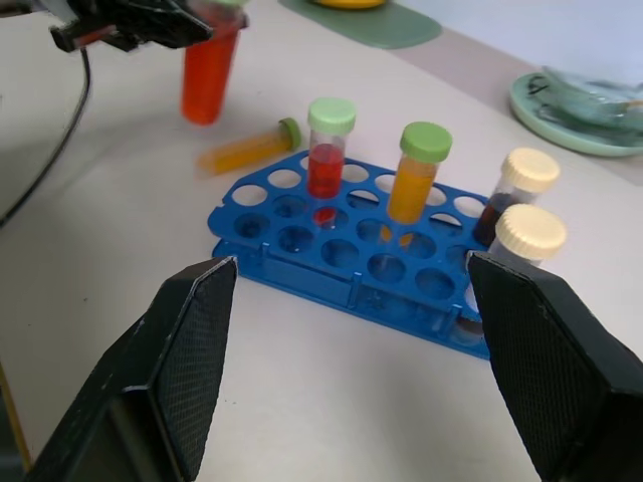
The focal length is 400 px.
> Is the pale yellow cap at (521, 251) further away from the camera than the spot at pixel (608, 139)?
No
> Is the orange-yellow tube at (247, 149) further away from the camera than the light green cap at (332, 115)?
Yes
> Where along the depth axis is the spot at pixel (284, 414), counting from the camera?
0.248 meters
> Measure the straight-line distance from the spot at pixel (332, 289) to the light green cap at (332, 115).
0.121 meters
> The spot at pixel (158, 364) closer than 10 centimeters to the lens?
Yes
